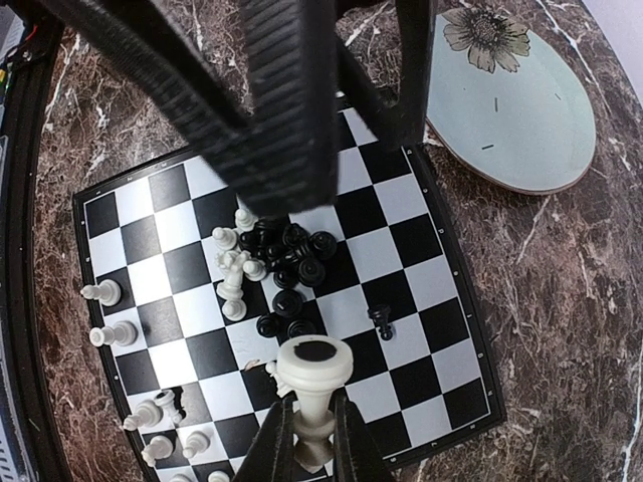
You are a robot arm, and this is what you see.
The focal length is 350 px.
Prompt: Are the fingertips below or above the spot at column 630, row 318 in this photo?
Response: The fingertips appear below the spot at column 630, row 318 in the photo.

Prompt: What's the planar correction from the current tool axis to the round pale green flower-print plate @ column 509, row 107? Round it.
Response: It's 18 centimetres right and 8 centimetres up in the gripper's frame.

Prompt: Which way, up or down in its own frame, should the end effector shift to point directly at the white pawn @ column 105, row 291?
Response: To aim directly at the white pawn @ column 105, row 291, the end effector must shift, in its own frame, down.

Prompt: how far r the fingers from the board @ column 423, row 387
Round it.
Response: I estimate 15 centimetres.

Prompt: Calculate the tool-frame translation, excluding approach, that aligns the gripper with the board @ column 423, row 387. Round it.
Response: In gripper coordinates, pointing the fingers straight at the board @ column 423, row 387 calls for a shift of 8 centimetres right and 10 centimetres down.

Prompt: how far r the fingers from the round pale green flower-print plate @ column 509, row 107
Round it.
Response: I estimate 30 centimetres.

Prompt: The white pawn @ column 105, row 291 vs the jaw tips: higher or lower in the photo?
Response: The white pawn @ column 105, row 291 is higher in the photo.

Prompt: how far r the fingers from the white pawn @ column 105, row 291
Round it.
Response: I estimate 19 centimetres.

